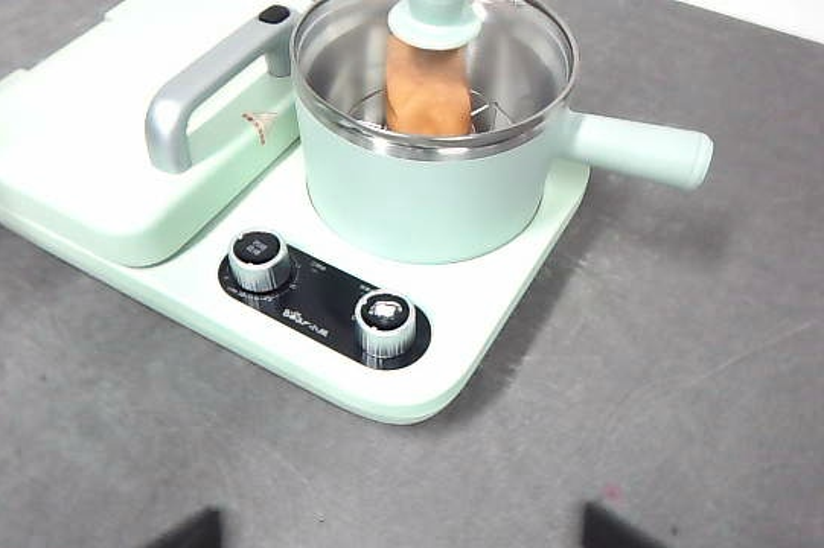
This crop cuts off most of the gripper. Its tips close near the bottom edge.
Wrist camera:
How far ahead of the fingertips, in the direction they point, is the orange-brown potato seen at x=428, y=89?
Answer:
30.3 cm along the approach axis.
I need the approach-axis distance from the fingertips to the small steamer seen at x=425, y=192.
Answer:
The small steamer seen at x=425, y=192 is 26.6 cm ahead.
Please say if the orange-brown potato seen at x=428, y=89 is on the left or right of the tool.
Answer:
Right, that's it.
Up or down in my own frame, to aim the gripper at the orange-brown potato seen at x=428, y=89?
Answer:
Go up.
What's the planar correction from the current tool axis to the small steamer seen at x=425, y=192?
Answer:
Go 1.4 cm to the right and 2.5 cm up.
